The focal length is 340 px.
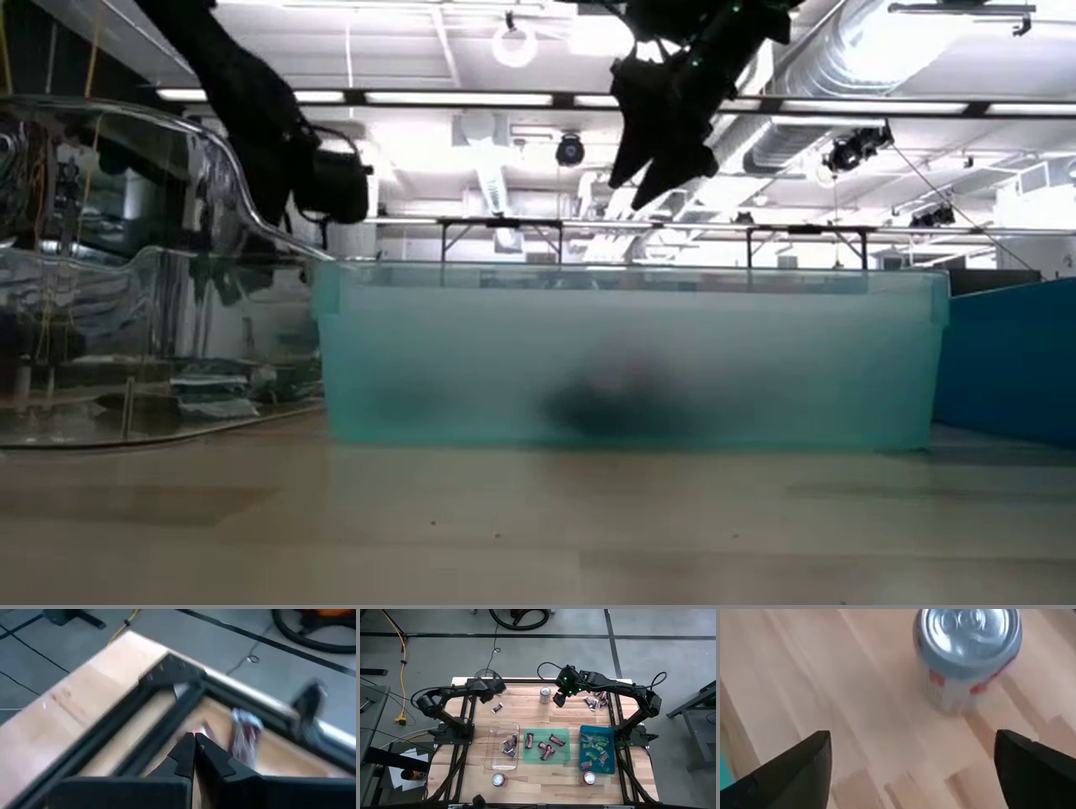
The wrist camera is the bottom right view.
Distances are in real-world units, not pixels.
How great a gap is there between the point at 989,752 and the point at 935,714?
0.056 m

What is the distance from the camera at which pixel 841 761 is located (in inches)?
12.03

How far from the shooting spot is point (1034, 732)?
0.296 metres

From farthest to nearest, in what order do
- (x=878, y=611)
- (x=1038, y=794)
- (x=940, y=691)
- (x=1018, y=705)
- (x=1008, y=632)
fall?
(x=878, y=611), (x=1018, y=705), (x=940, y=691), (x=1008, y=632), (x=1038, y=794)

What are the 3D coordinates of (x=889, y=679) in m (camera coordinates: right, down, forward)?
(-0.008, -0.027, 0.316)

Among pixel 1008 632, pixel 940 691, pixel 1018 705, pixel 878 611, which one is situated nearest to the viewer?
pixel 1008 632

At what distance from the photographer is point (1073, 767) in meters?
0.080

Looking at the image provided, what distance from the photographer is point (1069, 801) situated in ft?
0.237

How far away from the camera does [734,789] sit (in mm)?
67

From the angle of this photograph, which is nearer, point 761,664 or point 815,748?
point 815,748

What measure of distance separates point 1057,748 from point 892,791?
143 millimetres

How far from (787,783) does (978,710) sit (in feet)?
0.822

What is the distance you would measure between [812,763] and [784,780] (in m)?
0.014

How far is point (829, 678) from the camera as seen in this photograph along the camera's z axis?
0.321m

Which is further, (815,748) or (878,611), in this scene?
(878,611)

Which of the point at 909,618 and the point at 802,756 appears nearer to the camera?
the point at 802,756

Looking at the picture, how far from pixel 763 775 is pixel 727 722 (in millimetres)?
281

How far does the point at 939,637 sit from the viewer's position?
0.624 ft

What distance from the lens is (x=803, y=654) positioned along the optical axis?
32.8 cm

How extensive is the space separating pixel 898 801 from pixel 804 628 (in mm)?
187

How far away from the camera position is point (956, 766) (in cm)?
29.7

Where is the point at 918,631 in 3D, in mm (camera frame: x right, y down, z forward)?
(12, -45, 198)

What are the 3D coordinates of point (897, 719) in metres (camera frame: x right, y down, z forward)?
(-0.001, 0.008, 0.308)
